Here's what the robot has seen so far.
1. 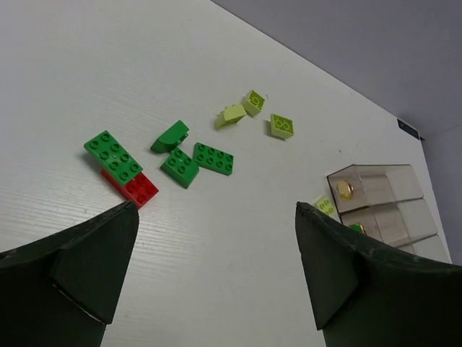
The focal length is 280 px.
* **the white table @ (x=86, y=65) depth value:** 38 centimetres
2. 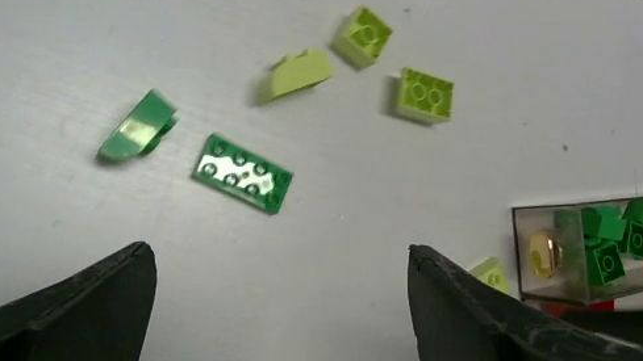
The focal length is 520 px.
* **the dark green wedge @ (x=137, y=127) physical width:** 2 centimetres
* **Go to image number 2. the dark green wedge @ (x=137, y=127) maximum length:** 5 centimetres
